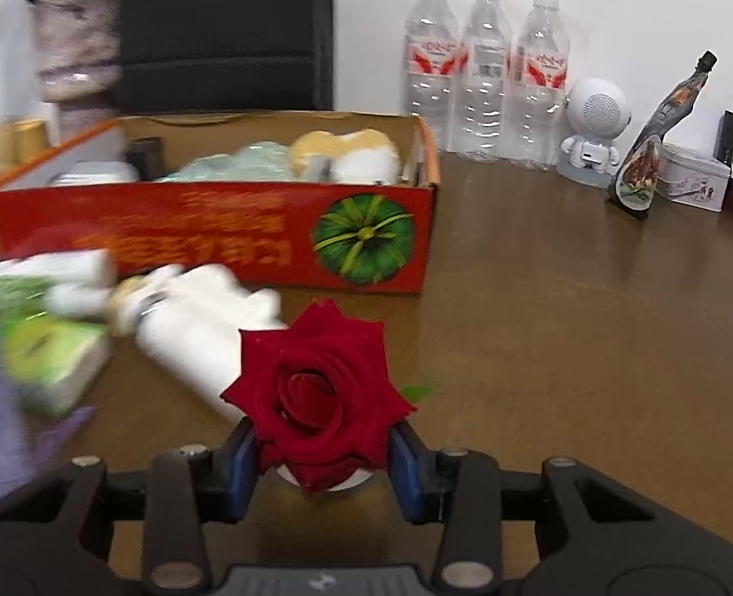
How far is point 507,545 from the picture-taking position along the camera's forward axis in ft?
0.510

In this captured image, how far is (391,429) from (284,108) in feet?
1.539

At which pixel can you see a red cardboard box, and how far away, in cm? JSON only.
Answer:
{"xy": [219, 238], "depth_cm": 28.6}

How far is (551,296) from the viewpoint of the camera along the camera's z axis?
1.024 ft

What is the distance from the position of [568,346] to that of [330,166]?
0.235 meters

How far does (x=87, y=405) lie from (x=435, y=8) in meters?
0.540

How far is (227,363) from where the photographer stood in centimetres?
19.7

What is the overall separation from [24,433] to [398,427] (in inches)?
7.01

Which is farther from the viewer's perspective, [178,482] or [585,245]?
[585,245]

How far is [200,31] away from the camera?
0.473 metres

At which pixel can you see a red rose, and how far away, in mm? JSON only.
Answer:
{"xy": [321, 400], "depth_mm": 126}

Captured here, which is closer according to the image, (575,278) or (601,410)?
(601,410)

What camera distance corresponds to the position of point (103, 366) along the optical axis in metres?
0.228

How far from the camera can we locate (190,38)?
1.567 ft

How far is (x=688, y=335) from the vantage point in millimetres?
280

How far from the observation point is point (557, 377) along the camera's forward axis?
0.241m

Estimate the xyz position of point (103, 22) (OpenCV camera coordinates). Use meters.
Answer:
(-0.327, -0.357, 0.496)

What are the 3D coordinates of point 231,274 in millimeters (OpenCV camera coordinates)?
(-84, -15, 301)
